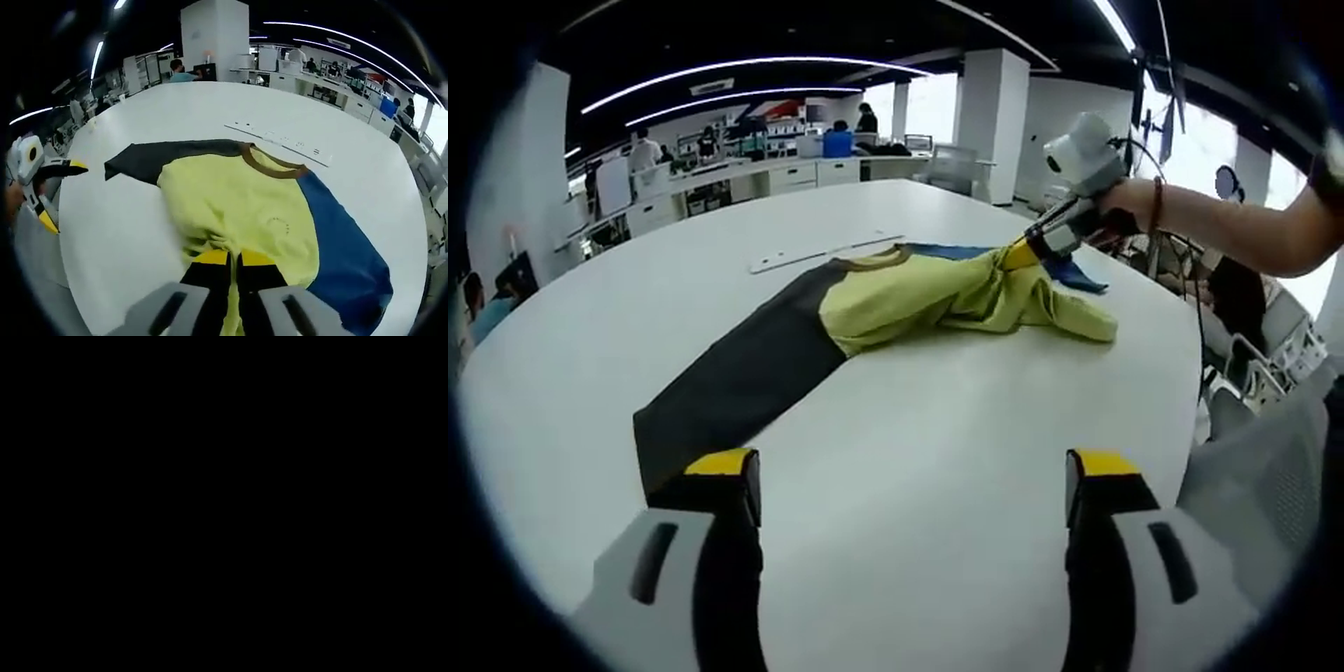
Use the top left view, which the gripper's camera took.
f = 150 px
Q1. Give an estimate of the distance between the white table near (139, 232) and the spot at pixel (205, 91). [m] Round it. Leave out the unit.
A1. 0.81

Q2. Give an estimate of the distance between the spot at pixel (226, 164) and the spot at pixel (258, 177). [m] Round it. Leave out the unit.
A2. 0.06

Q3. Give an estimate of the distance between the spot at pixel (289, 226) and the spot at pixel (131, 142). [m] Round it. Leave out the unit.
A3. 0.46

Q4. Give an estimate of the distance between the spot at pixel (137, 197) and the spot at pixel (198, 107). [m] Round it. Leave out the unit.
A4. 0.44

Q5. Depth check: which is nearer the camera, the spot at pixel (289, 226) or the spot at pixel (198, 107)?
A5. spot at pixel (289, 226)

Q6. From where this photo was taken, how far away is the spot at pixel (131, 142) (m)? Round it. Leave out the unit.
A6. 0.37

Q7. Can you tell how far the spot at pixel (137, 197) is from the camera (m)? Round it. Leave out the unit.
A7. 0.23

